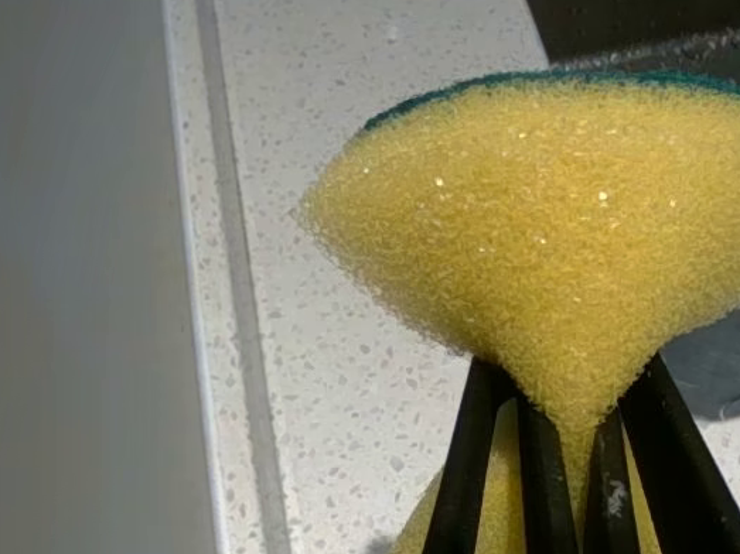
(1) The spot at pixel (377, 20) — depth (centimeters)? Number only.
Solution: 50
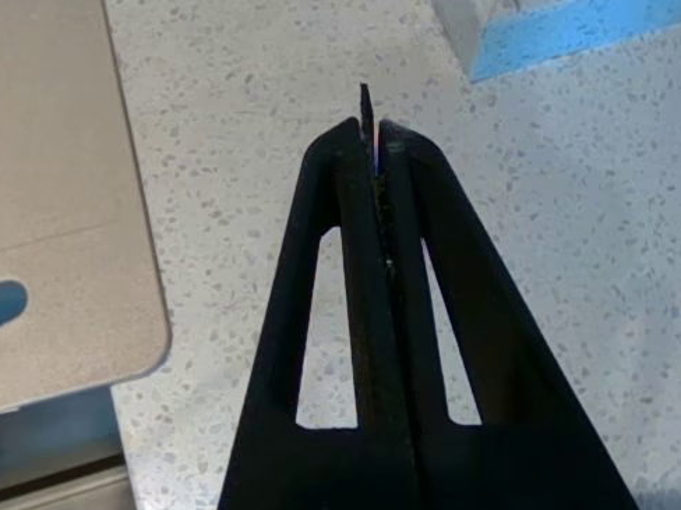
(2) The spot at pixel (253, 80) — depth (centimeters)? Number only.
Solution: 38
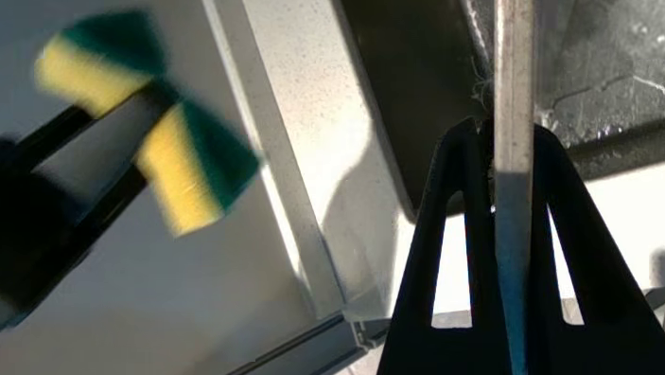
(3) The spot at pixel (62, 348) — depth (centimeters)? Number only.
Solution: 66
